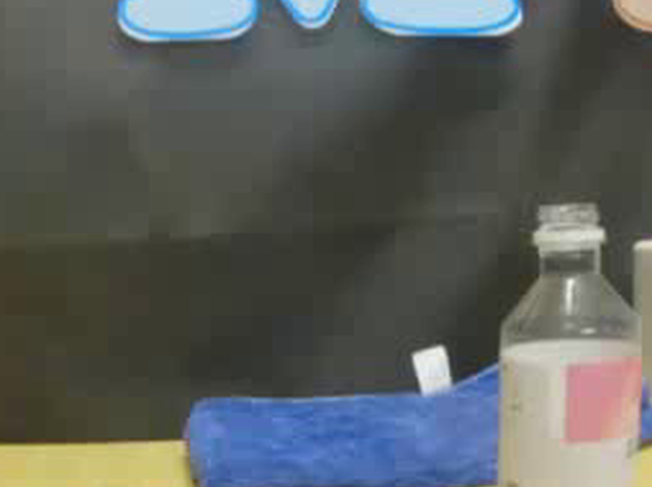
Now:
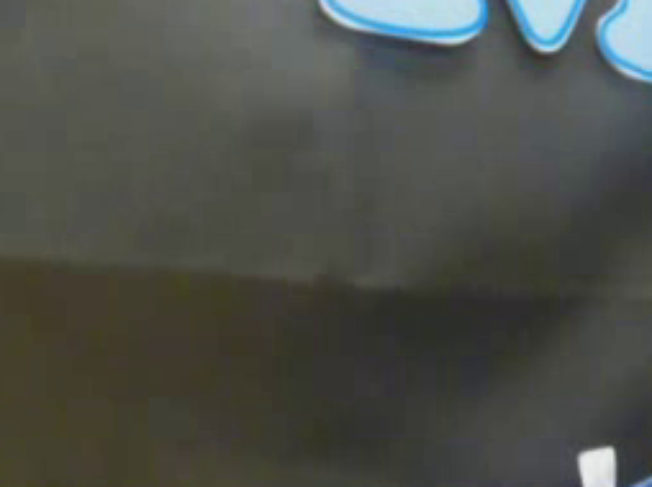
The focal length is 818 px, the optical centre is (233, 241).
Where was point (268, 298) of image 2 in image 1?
[118, 259]
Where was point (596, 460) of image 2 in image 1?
[429, 357]
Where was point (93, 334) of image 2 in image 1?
out of view
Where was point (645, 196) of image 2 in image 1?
[437, 130]
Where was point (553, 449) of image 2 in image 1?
[394, 352]
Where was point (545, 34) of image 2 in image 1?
[311, 14]
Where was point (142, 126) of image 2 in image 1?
[3, 145]
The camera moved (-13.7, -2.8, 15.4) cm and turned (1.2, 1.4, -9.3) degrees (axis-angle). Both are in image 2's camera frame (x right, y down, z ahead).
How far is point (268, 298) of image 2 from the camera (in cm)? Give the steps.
In image 1: (118, 259)
Lens distortion: too large to triangulate
Depth ≈ 52.1 cm
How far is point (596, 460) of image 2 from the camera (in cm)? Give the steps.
In image 1: (429, 357)
Lens distortion: too large to triangulate
Depth ≈ 55.6 cm
